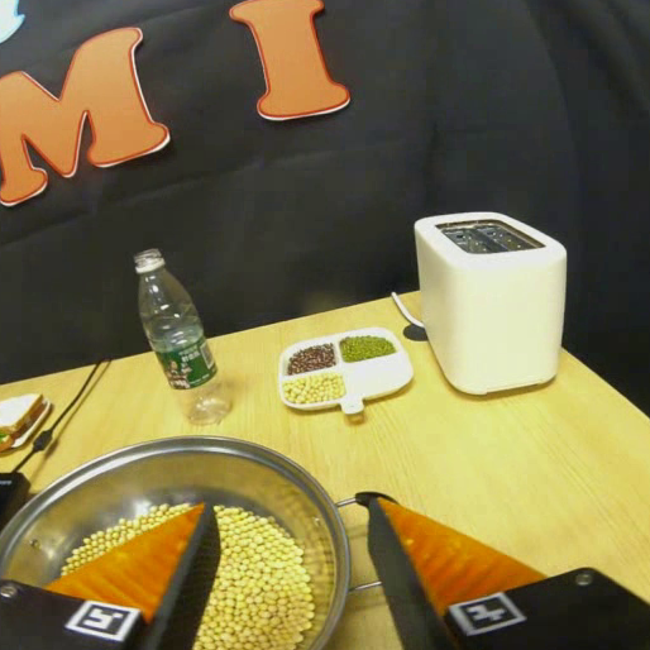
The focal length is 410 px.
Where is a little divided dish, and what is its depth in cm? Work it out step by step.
Location: (343, 368)
Endpoints: (279, 388), (409, 360)
Size in pixels = √((409 - 279)² + (388 - 360)²) = 133 px
True size ≈ 15.9 cm
Distance from the camera = focal length · true size / size in pixels = 410 · 15.9 / 133 = 49.0 cm
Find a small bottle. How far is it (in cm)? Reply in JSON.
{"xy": [168, 318], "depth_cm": 41.4}
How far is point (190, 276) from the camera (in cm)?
73.8
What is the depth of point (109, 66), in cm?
51.8
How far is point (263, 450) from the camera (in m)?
0.284
